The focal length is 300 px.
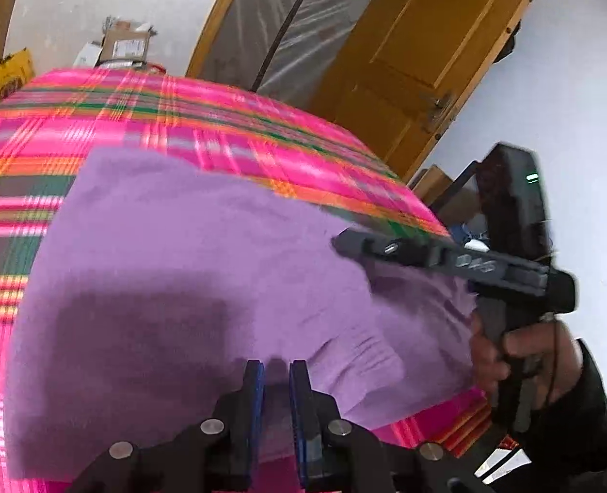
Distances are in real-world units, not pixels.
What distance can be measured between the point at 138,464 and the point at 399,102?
1292 mm

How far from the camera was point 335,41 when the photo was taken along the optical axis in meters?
1.46

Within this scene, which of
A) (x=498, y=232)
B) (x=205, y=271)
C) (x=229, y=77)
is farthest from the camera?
(x=229, y=77)

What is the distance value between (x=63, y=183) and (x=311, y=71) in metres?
1.74

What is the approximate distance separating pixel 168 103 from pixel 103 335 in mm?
382

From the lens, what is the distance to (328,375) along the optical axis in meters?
0.14

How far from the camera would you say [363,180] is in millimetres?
464

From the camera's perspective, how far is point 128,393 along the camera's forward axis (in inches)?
3.65

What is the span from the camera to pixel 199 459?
55 mm

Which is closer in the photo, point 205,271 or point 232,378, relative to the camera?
point 232,378

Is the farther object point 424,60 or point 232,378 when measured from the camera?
point 424,60

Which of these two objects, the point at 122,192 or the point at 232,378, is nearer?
the point at 232,378

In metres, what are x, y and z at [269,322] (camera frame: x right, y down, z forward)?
(-0.017, 0.039, 0.150)

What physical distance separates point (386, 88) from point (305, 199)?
1.13 meters

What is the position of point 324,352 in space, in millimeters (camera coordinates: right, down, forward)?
(12, 55, 150)

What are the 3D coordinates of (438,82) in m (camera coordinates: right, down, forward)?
(0.504, -0.625, 0.902)

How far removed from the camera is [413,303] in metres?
0.25

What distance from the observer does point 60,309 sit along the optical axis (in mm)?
97

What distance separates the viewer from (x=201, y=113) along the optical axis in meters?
0.38

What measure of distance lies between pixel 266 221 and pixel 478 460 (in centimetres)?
25.2

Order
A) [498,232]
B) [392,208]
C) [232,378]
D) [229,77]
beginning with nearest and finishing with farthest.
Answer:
[232,378] → [498,232] → [392,208] → [229,77]

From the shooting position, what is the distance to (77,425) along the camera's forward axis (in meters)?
0.07

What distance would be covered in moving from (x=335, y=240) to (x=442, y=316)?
0.14 metres
